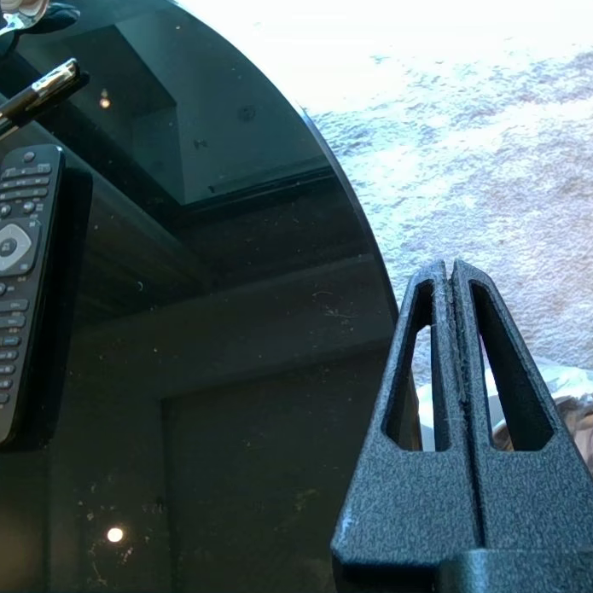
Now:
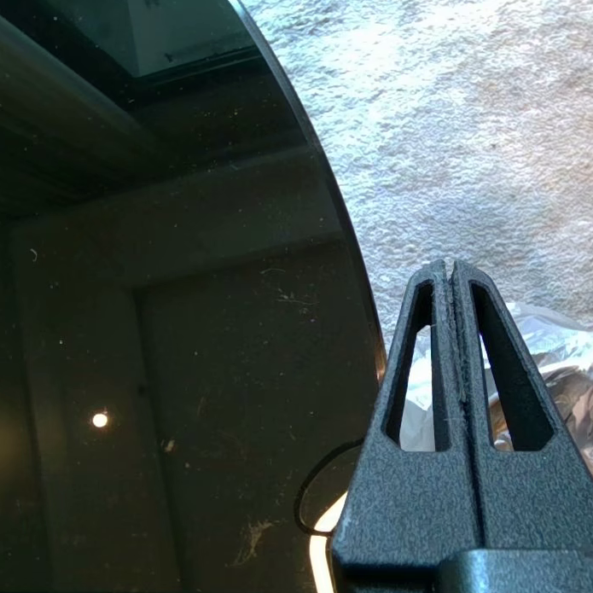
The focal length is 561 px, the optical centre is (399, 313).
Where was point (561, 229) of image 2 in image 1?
[564, 312]
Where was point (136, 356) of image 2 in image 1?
[213, 362]
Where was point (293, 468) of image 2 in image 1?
[334, 446]
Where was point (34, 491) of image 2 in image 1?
[122, 471]
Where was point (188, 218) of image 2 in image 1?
[259, 258]
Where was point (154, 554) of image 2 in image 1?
[216, 520]
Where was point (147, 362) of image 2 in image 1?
[220, 366]
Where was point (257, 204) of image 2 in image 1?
[311, 247]
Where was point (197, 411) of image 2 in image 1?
[258, 403]
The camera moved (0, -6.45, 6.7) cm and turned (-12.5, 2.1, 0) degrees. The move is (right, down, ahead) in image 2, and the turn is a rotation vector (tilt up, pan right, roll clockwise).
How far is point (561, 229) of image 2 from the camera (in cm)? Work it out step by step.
In image 1: (564, 312)
Lens distortion: small
Corrected for the turn = (564, 312) rotated by (12.5, -2.1, 0) degrees = (546, 188)
Shift in y = 188 - 229 = -41 px
Pixels from centre = 188 - 313 = -125 px
Depth = (focal length * move down - pixels from centre * move ahead) / shift = (561 * (-6.45) - (-125) * 6.7) / (-41) = (-3618.45 - (-837.5)) / (-41) = -2780.95 / (-41) = 67.8 cm
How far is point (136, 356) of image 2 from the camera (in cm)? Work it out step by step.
In image 1: (213, 362)
Lens distortion: small
Corrected for the turn = (213, 362) rotated by (12.5, -2.1, 0) degrees = (189, 239)
Shift in y = 239 - 356 = -117 px
Pixels from centre = 239 - 313 = -74 px
Depth = (focal length * move down - pixels from centre * move ahead) / shift = (561 * (-6.45) - (-74) * 6.7) / (-117) = (-3618.45 - (-495.8)) / (-117) = -3122.65 / (-117) = 26.7 cm
